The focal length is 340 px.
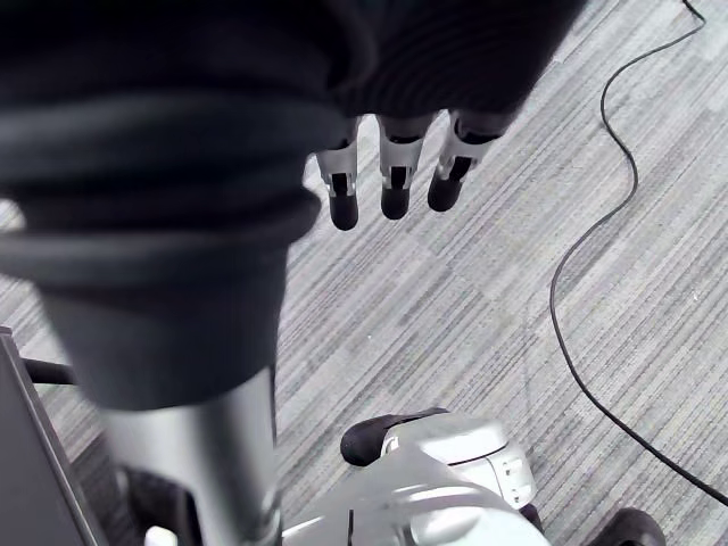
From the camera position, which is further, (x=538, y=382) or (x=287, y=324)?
(x=287, y=324)

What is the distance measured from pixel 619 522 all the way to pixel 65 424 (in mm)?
972

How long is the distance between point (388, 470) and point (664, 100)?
779mm

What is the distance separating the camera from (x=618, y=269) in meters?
0.542

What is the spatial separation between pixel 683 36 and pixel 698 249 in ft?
1.417

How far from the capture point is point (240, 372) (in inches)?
2.39

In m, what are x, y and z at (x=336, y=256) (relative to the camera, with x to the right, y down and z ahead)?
(-0.035, -0.058, 0.687)

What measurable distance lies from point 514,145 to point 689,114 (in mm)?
283

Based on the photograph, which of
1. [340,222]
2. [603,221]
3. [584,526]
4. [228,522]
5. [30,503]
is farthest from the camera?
[603,221]

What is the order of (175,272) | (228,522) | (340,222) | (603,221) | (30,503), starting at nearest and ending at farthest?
1. (175,272)
2. (228,522)
3. (340,222)
4. (30,503)
5. (603,221)

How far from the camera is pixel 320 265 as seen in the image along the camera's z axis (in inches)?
27.19

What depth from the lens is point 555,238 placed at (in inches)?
22.86

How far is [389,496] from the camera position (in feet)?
0.658

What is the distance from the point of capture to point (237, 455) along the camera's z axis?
0.210ft

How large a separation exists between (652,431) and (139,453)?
63.9cm

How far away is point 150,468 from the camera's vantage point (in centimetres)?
6.2

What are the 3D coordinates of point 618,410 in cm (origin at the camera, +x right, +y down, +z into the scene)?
(38.2, 18.0, 49.2)

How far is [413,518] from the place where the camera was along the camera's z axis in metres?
0.185

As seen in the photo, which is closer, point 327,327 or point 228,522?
point 228,522

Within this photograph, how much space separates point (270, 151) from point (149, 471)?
0.198 feet

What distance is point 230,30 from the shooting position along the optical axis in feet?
0.138

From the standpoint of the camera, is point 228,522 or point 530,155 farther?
point 530,155

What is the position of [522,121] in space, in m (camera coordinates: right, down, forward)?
(0.325, -0.315, 0.659)
